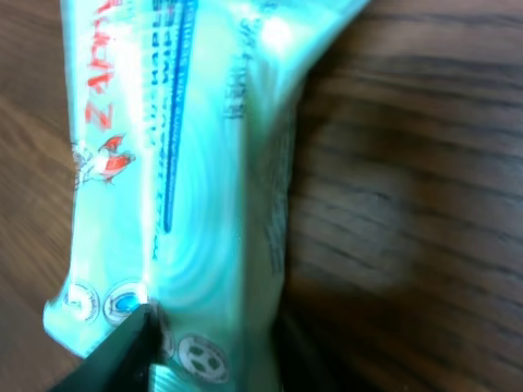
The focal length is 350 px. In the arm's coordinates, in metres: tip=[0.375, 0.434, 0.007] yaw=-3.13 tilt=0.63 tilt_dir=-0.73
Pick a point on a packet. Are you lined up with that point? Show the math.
Packet: at (189, 66)
Where the gripper would land if lowered straight down: (215, 324)
Gap right in the picture ≈ 0.002 m
Gap up in the picture ≈ 0.064 m
Picture right, in the arm's axes = (cos(yaw), sin(yaw)) = (cos(-3.13), sin(-3.13)) = (-1.000, -0.012)
Picture up, in the arm's axes = (-sin(yaw), cos(yaw)) = (0.012, -1.000)
Move = gap right × picture right + gap up × picture up = 0.002 × (-1.000, -0.012) + 0.064 × (0.012, -1.000) = (-0.001, -0.064) m
Goal = tip + move = (0.375, 0.434) + (-0.001, -0.064) = (0.374, 0.370) m
Length of the move = √((-0.001)² + (-0.064)²) = 0.064 m
Lined up (within 0.02 m)? 0.064 ≥ 0.02, so no
